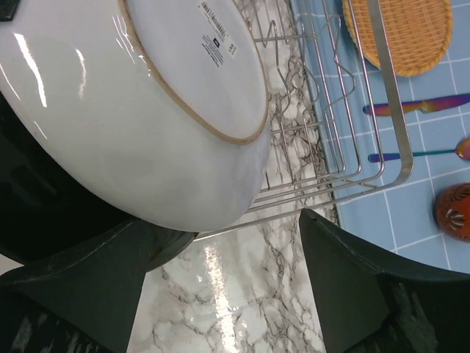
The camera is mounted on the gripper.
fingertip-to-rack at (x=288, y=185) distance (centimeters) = 22.3
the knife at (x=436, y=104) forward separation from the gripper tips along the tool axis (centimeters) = 27.1
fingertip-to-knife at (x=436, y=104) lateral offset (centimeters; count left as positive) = -30.3
